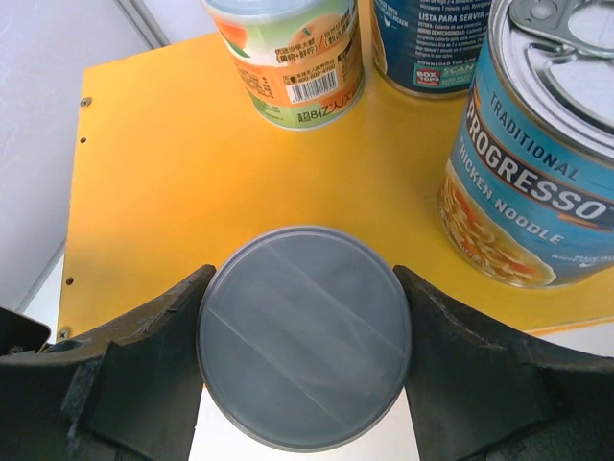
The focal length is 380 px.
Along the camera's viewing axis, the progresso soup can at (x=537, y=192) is 4.1 in out.
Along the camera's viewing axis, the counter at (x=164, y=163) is 9.6 in out.
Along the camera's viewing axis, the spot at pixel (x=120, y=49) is 26.2 in out.
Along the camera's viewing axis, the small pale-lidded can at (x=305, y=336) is 4.3 in out.
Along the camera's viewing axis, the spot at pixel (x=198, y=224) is 8.8 in out.
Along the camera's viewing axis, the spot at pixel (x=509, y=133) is 3.9 in out.
